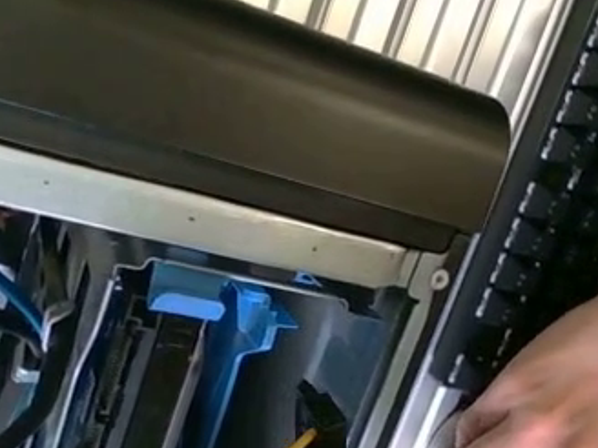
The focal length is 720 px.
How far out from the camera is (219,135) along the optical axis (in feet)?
0.451

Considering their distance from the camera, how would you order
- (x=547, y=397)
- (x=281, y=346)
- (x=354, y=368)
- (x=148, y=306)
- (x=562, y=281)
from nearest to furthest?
(x=148, y=306) < (x=354, y=368) < (x=281, y=346) < (x=547, y=397) < (x=562, y=281)

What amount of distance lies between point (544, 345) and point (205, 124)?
0.877 feet

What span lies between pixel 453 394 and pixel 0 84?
1.104 ft

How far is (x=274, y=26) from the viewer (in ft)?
0.469

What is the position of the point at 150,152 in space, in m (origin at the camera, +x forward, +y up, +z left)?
(0.134, 0.014, 0.028)

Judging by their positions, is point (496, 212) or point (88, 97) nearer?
point (88, 97)

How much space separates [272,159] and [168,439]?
3.05 inches

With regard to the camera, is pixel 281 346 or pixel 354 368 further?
pixel 281 346

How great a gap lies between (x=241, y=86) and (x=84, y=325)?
6.9 centimetres

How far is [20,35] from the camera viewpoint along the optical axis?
0.120 metres

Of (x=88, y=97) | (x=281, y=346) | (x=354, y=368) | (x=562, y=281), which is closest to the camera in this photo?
(x=88, y=97)

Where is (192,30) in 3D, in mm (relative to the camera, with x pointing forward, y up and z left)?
(133, 36, 20)

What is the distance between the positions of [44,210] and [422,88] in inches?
3.25

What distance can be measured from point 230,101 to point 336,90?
0.023m

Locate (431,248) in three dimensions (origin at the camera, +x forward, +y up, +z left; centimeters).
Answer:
(16.3, -0.6, -3.0)

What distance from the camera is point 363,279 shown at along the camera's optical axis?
159mm

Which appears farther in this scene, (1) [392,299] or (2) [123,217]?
(1) [392,299]

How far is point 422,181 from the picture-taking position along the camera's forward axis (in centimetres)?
15.6

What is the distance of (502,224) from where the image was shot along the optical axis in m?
0.363

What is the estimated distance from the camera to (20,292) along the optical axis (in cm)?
19.2

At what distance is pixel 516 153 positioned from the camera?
36.5 cm

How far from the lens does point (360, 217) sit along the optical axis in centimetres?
15.4
